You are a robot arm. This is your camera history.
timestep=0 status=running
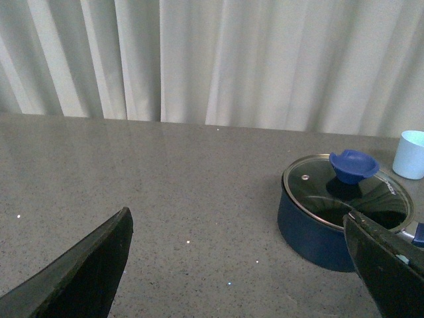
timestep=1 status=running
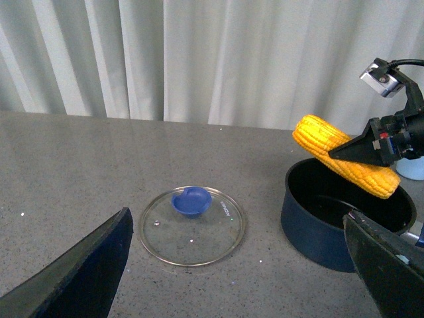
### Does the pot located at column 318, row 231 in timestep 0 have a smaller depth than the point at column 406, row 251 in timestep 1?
no

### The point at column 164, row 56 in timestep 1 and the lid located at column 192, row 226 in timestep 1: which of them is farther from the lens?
point at column 164, row 56 in timestep 1

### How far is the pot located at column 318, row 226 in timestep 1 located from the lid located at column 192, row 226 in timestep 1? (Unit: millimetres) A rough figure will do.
189

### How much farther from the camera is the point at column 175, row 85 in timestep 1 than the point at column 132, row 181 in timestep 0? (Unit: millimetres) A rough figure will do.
175

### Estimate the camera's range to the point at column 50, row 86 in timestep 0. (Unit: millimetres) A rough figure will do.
773

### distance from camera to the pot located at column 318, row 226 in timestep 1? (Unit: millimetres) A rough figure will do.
329

